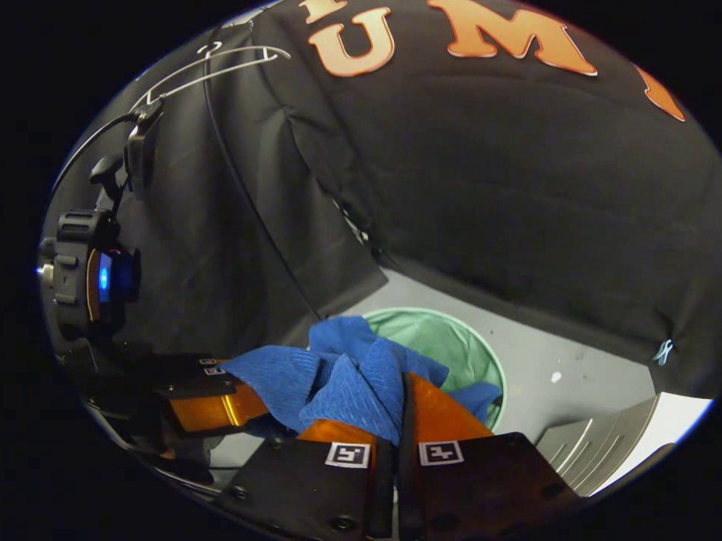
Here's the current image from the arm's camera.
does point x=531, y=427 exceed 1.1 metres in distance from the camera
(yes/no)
No.

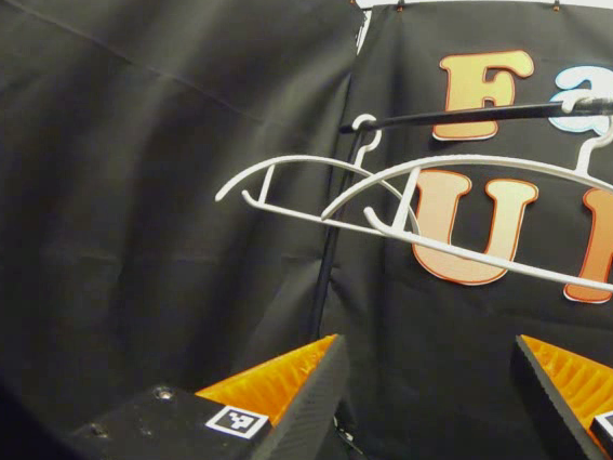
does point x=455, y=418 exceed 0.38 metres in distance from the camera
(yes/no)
Yes.

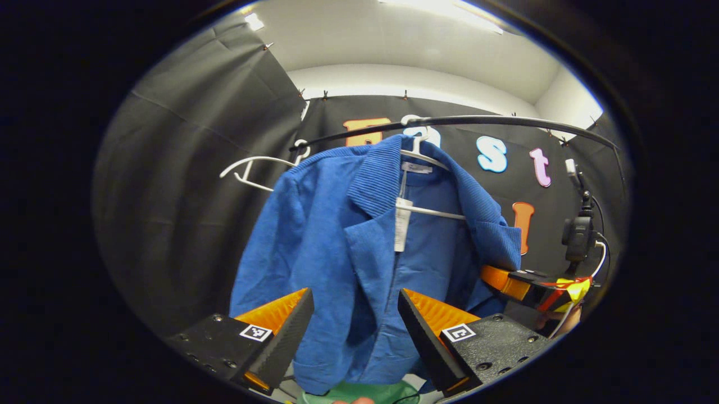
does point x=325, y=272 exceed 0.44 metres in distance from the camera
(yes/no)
No.

